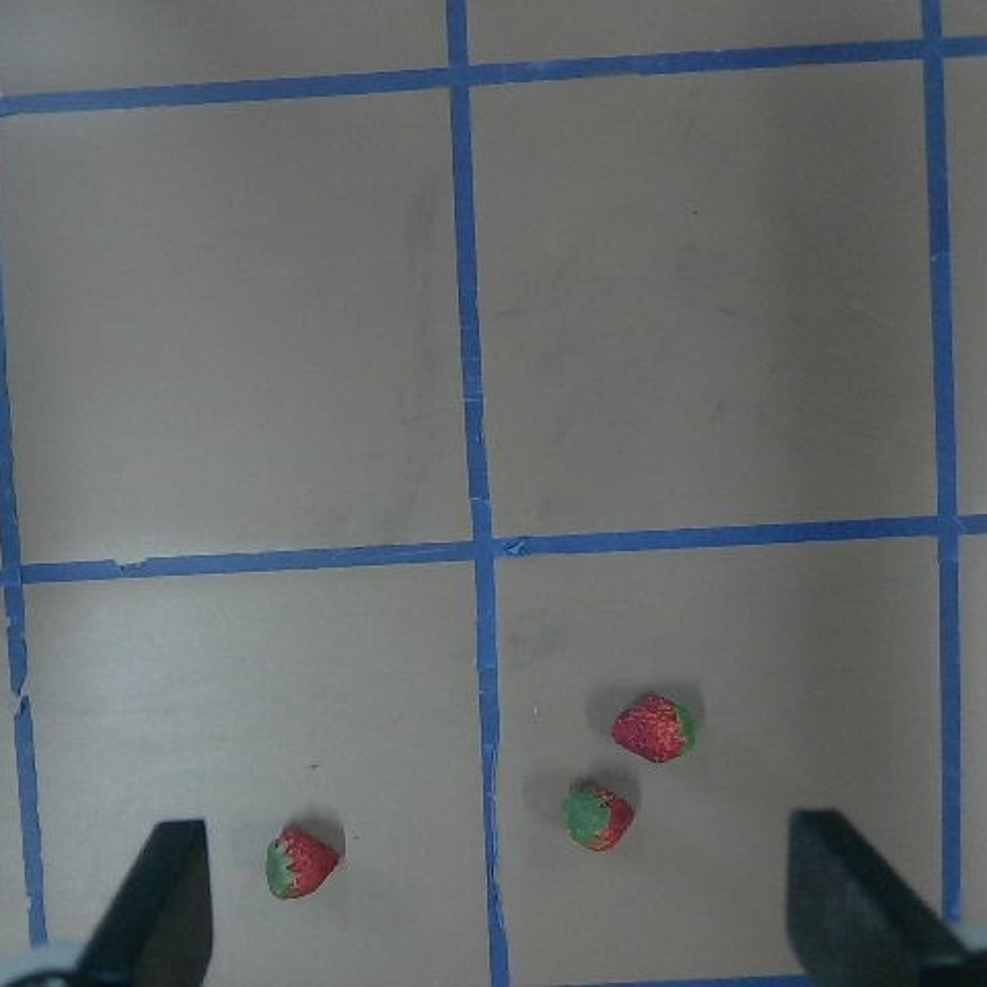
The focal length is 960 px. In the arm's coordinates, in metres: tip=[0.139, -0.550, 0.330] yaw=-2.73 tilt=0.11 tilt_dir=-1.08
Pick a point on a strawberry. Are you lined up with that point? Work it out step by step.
Strawberry: pixel (301, 862)
Going straight down, the gripper lands at: (458, 613)
Offset right in the image ≈ -0.082 m
Offset up in the image ≈ -0.120 m
Image right, in the arm's axes = (cos(yaw), sin(yaw)) = (cos(-2.73), sin(-2.73)) = (-0.916, -0.400)
Image up, in the arm's axes = (-sin(yaw), cos(yaw)) = (0.400, -0.916)
Move = offset right × image right + offset up × image up = -0.082 × (-0.916, -0.400) + (-0.120) × (0.400, -0.916) = (0.027, 0.143) m
New position = tip + move = (0.139, -0.550) + (0.027, 0.143) = (0.166, -0.407) m
Length of the move = √(0.027² + 0.143²) = 0.146 m
Lined up (within 0.02 m)? 0.146 ≥ 0.02, so no
